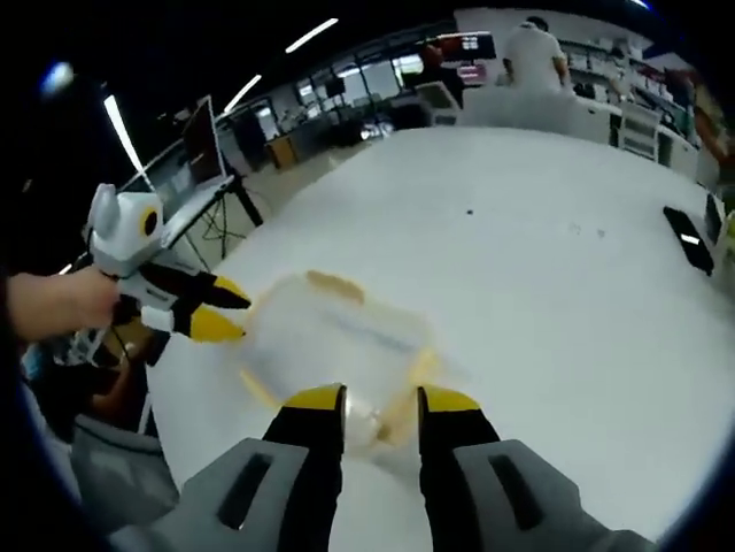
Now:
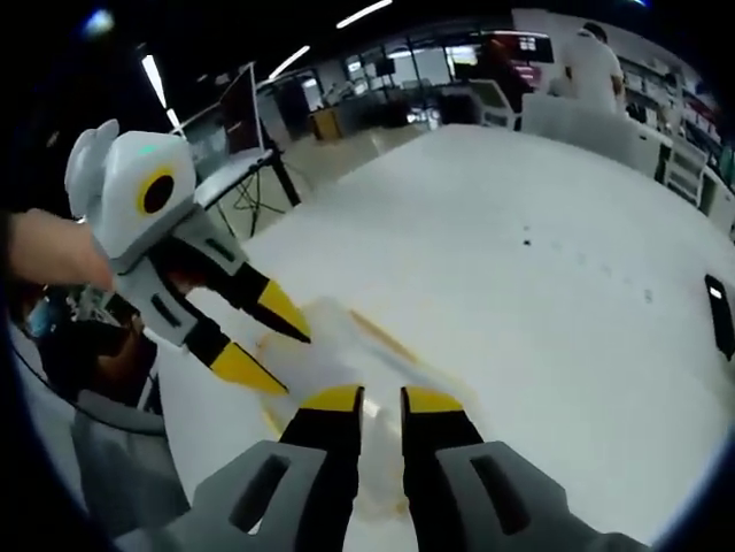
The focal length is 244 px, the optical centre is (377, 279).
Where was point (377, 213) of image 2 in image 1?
[333, 215]
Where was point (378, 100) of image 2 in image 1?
[331, 121]
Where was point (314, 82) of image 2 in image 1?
[268, 110]
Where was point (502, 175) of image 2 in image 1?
[446, 164]
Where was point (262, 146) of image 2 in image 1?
[224, 173]
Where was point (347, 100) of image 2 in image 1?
[301, 125]
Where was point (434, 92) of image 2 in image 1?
[384, 106]
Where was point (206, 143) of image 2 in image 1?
[169, 185]
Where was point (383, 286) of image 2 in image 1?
[343, 272]
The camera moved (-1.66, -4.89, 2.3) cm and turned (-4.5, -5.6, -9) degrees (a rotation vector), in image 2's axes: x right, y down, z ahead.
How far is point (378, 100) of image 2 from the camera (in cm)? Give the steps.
Same point in image 1: (331, 121)
Lens distortion: too large to triangulate
Estimated depth ≈ 375.6 cm
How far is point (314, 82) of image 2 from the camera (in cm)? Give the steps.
Same point in image 1: (268, 110)
Lens distortion: too large to triangulate
Estimated depth ≈ 365.0 cm
